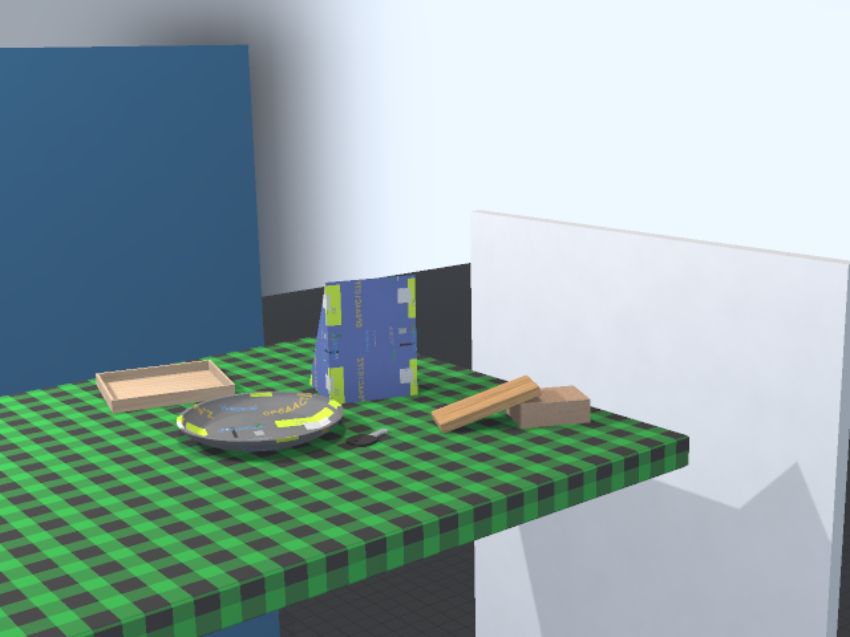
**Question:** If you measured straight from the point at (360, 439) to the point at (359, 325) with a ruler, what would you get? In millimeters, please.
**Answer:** 149 mm.

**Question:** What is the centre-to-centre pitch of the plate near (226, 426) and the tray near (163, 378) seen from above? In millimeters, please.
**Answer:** 193 mm.

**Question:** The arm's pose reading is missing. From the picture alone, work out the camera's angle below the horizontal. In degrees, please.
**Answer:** 13 deg.

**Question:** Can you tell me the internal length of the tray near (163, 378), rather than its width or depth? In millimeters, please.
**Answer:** 119 mm.

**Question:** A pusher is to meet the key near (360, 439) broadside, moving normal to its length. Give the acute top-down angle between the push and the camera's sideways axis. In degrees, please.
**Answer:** 37 deg.

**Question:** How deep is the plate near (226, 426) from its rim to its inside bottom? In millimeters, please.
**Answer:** 15 mm.

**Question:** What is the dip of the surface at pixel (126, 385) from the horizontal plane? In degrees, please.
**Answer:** 2 deg.

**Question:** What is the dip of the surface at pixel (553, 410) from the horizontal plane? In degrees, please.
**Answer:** 90 deg.

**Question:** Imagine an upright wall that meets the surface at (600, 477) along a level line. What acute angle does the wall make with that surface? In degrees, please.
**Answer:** 0 deg.

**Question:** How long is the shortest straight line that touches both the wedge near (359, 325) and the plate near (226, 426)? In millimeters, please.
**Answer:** 27 mm.

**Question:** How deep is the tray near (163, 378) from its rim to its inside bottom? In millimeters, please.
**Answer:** 11 mm.

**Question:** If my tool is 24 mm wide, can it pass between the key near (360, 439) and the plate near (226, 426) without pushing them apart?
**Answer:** No.

